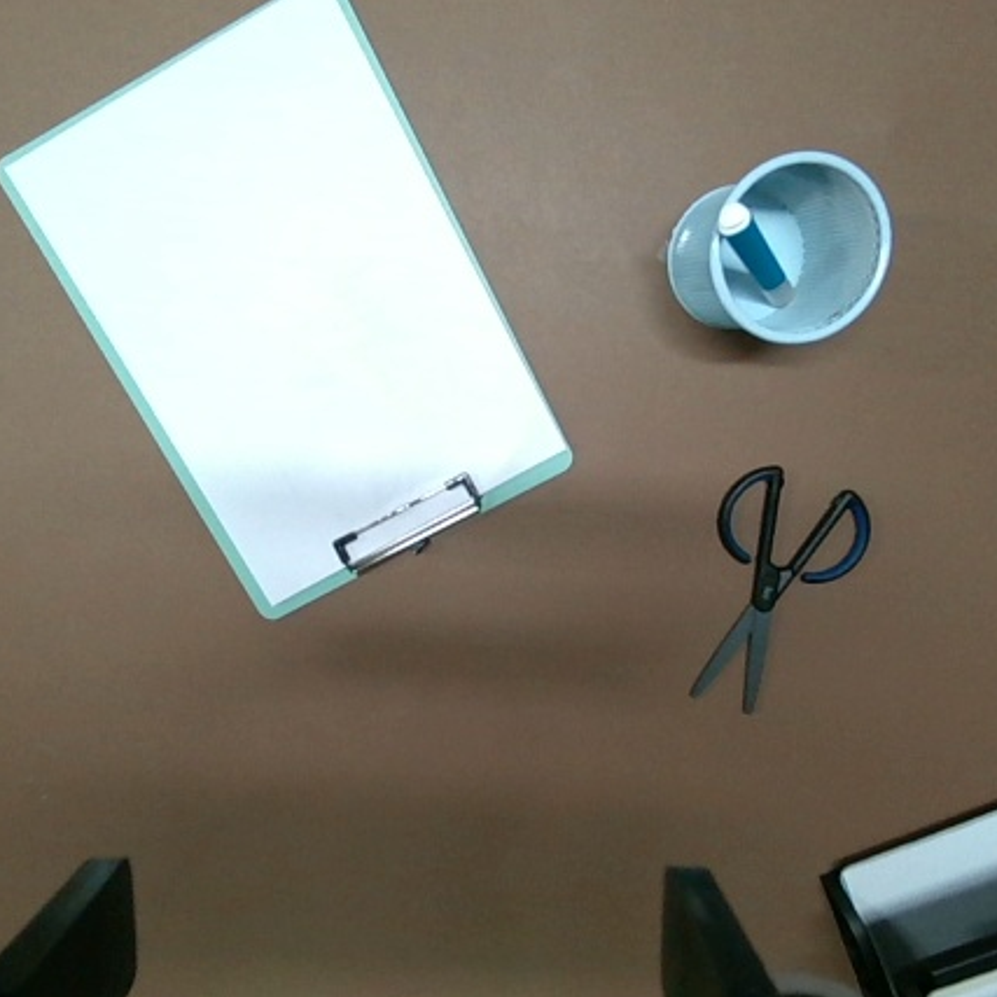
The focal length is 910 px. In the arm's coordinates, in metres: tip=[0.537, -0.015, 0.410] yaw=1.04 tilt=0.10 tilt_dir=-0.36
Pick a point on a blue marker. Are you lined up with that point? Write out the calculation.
Blue marker: pixel (736, 227)
Going straight down, the gripper lands at: (429, 514)
Error right in the image ≈ 0.147 m
Error up in the image ≈ 0.153 m
Image right, in the arm's axes = (cos(yaw), sin(yaw)) = (cos(1.04), sin(1.04)) = (0.506, 0.862)
Image up, in the arm's axes = (-sin(yaw), cos(yaw)) = (-0.862, 0.506)
Move = error right × image right + error up × image up = 0.147 × (0.506, 0.862) + 0.153 × (-0.862, 0.506) = (-0.058, 0.204) m
New position = tip + move = (0.537, -0.015) + (-0.058, 0.204) = (0.479, 0.189) m
Distance to move = √((-0.058)² + 0.204²) = 0.212 m
Lined up (within 0.02 m)? 0.212 ≥ 0.02, so no
